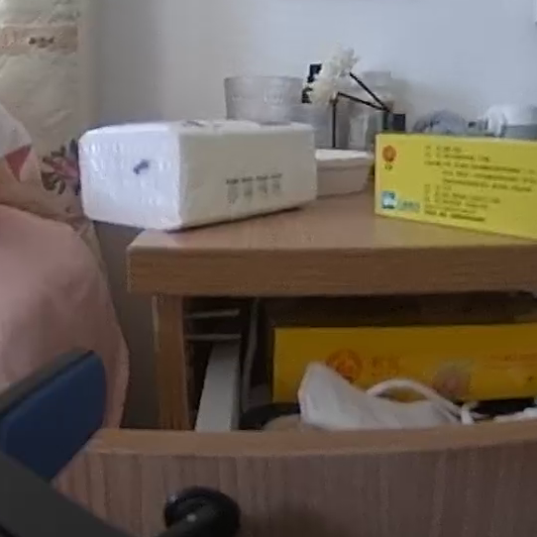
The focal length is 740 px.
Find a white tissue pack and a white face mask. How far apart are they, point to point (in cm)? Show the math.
White tissue pack: at (198, 174), depth ≈ 40.9 cm
White face mask: at (359, 397), depth ≈ 39.0 cm
Difference in the image plane ≈ 15.2 cm
Depth difference = 40.9 - 39.0 = 1.9 cm
Straight-line distance = √(difference in the image plane² + depth difference²) = √(15.2² + 1.9²) = 15.3 cm
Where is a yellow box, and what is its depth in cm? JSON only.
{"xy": [456, 348], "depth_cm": 43.8}
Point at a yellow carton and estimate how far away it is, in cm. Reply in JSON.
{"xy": [500, 187], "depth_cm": 40.8}
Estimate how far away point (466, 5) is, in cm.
84.1
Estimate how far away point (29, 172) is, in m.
0.526
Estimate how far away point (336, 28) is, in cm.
82.3
